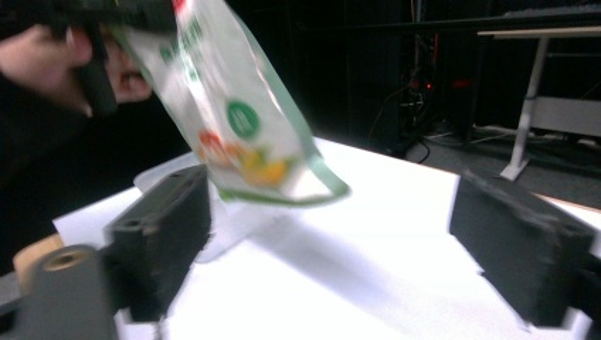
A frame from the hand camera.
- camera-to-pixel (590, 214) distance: 38 centimeters
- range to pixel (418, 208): 44 centimeters
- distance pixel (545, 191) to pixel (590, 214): 132 centimeters
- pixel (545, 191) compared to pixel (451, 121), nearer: pixel (545, 191)
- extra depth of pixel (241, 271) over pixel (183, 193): 31 centimeters
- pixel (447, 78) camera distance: 205 centimeters
